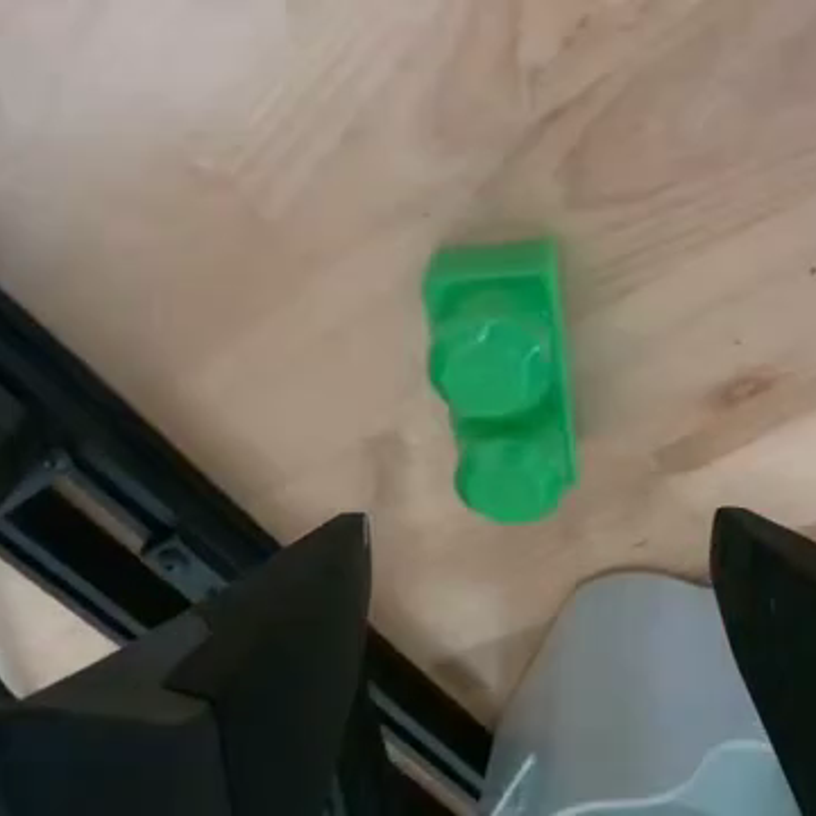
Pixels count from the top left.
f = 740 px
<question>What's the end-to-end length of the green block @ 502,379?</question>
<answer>7 cm</answer>
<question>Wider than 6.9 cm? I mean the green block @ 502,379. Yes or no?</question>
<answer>no</answer>
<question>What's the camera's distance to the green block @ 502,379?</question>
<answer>16 cm</answer>
